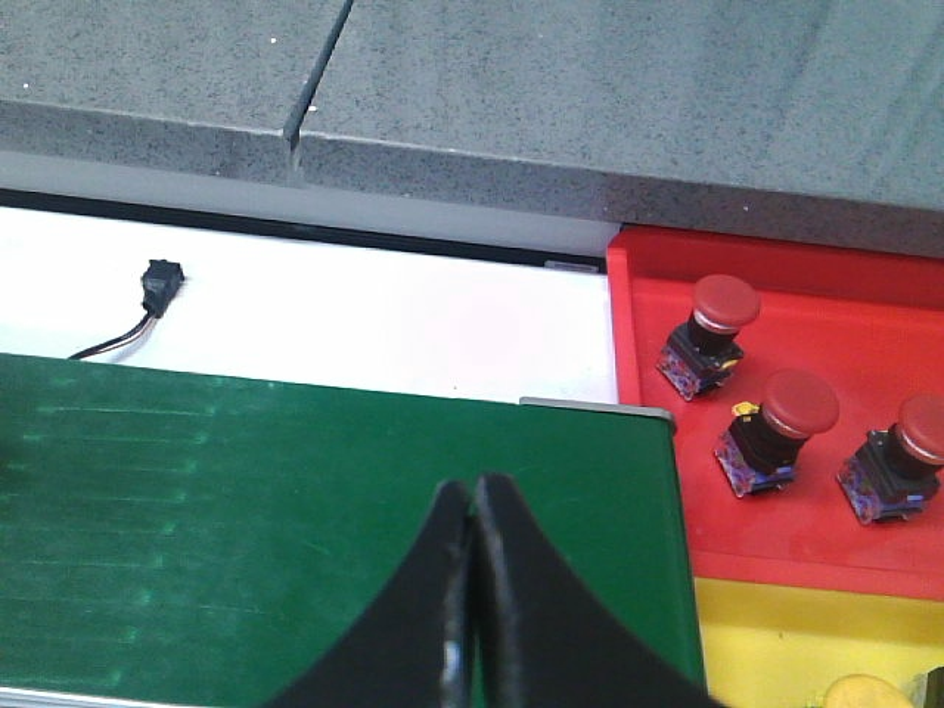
Which direction would be a mistaken instruction for sliding from the green conveyor belt @ <201, 527> over to the red button @ <801, 404> in this image, right or left?
Answer: left
If this photo were rotated 180 degrees, which side of the small black connector @ <162, 279> would the red button @ <801, 404> be on: right or left?
Answer: left
If the picture loses rows of pixels from its top, does the green conveyor belt @ <201, 527> outlast the red button @ <801, 404>?
Answer: yes
Would the horizontal pixel coordinate of the centre be larger than that of the yellow tray @ <778, 642>?
Answer: no
Hit the yellow tray @ <778, 642> from its right side, as seen in the image: would it move toward the picture's middle?
Answer: yes
